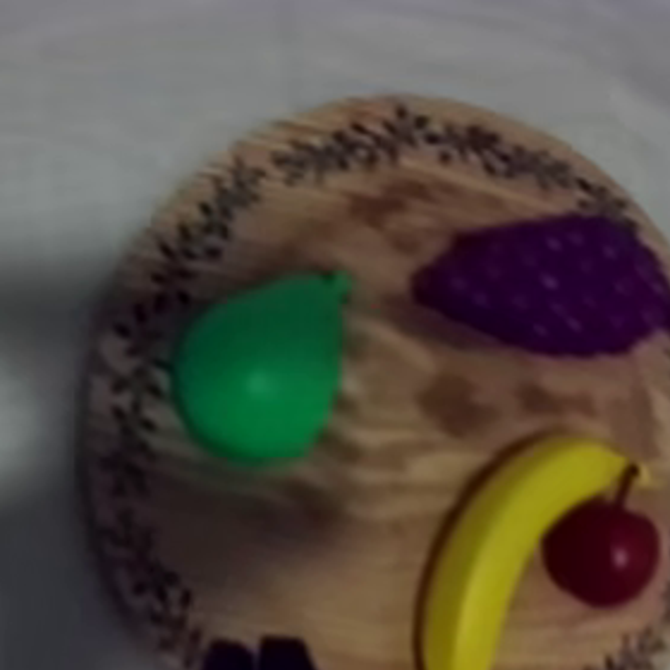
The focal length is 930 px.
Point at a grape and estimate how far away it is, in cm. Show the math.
Pixel: (551, 281)
Edges: (552, 216), (552, 355)
Size in pixels = 355 − 216 = 139 px
Real size ≈ 5.9 cm
Distance from the camera = focal length × real size ÷ size in pixels = 930 × 5.9 ÷ 139 = 39.5 cm
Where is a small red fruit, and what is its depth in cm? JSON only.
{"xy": [601, 551], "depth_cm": 37.4}
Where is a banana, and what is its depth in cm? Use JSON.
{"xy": [496, 568], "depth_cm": 36.5}
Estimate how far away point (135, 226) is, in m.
0.38
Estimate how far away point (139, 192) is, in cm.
37.6
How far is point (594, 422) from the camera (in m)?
0.41
